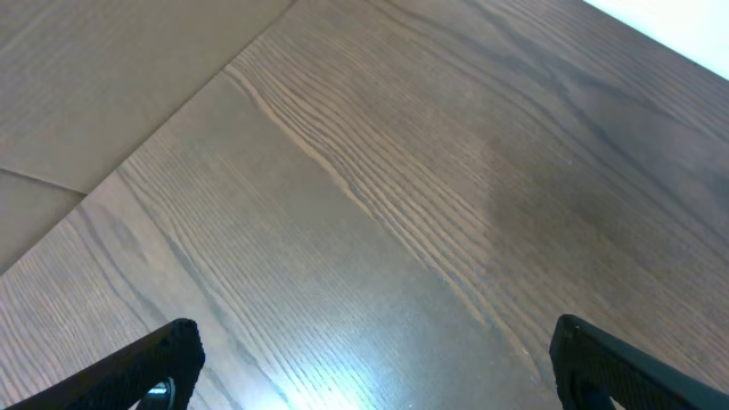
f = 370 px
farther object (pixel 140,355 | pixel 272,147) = Pixel 272,147
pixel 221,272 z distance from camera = 417 mm
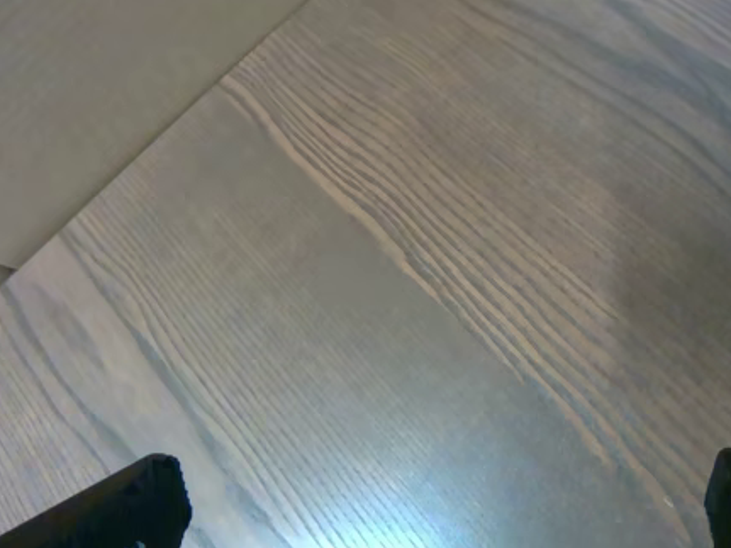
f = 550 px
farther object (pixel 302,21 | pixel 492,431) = Pixel 302,21
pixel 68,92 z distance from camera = 449 mm
